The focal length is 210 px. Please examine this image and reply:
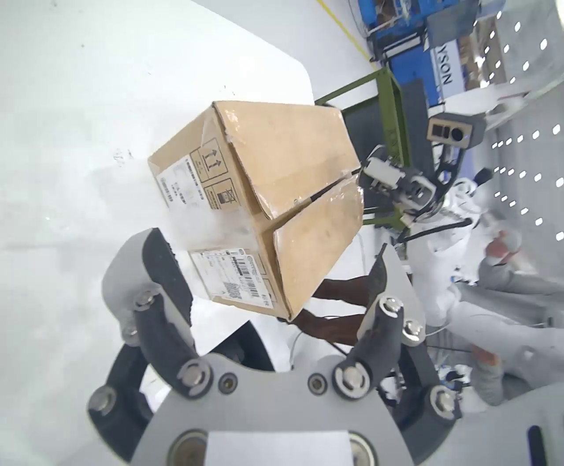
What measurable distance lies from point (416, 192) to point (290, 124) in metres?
0.198

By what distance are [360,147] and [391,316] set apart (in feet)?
4.786

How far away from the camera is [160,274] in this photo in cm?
9.0

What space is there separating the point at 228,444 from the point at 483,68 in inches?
304.67

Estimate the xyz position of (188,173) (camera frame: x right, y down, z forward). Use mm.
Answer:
(-97, -71, 238)

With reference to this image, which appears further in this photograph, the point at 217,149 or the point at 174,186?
the point at 174,186

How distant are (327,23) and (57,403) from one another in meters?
3.804

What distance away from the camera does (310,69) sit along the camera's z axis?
2.089 meters

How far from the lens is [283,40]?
5.687 ft

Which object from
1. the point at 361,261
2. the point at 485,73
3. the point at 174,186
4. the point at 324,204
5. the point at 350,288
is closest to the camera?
the point at 174,186

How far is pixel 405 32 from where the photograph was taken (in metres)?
3.974

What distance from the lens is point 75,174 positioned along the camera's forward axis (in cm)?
22.7

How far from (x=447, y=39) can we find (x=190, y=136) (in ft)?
21.640

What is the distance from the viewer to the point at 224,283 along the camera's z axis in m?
0.299

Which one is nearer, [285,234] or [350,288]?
[285,234]

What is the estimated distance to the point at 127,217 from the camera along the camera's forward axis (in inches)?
10.50

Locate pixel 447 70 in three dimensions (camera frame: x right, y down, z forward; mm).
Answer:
(3967, -3769, 4378)

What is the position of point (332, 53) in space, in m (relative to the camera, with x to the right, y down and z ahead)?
(0.745, -2.330, 2.568)

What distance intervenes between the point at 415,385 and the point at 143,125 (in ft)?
1.240

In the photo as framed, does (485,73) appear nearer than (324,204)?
No

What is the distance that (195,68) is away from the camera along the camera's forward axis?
349mm

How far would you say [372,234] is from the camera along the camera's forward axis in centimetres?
320.3

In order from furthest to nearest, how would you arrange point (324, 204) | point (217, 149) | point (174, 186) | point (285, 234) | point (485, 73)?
point (485, 73), point (324, 204), point (174, 186), point (285, 234), point (217, 149)
